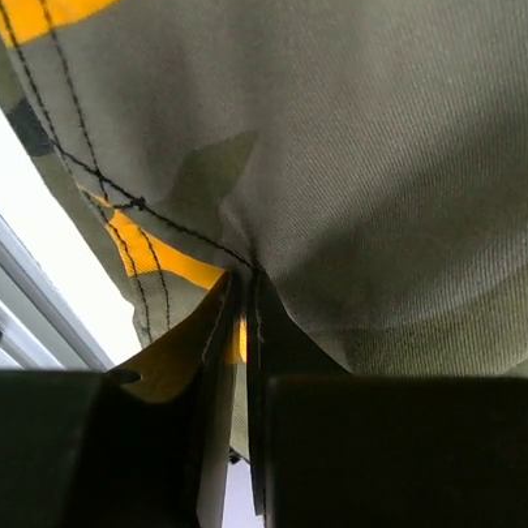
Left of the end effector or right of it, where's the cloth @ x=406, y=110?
My answer: right.
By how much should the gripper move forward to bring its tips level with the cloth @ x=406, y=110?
Roughly 0.6cm ahead of the tips.
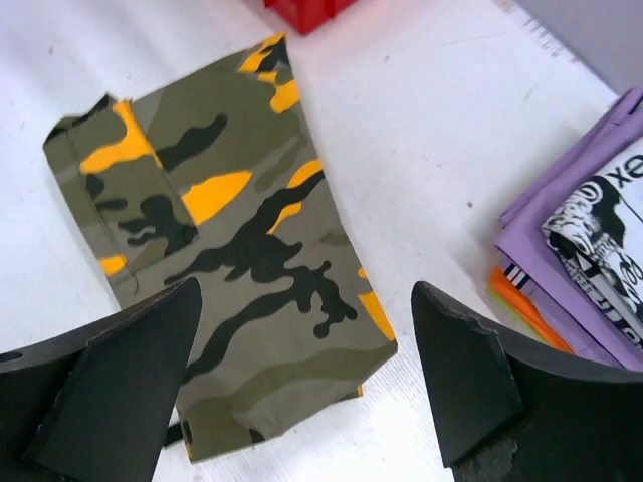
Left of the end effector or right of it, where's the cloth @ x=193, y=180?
My answer: left.
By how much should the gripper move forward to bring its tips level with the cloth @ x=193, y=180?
Roughly 20.8cm ahead of the tips.
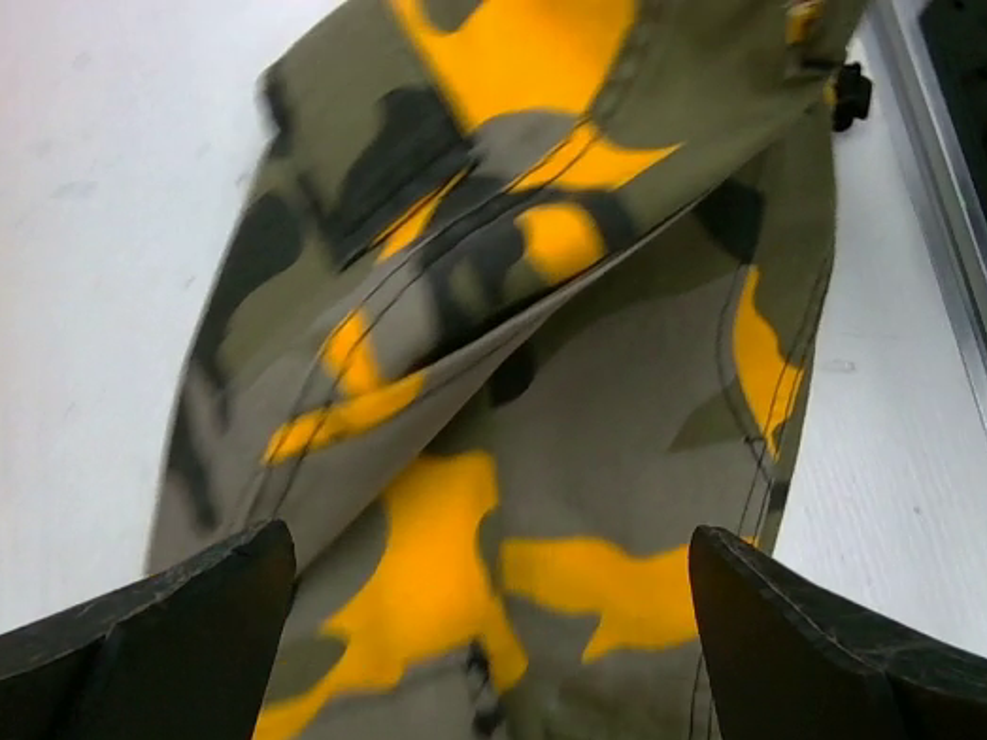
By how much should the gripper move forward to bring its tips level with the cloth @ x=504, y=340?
Roughly 6.2cm ahead of the tips.
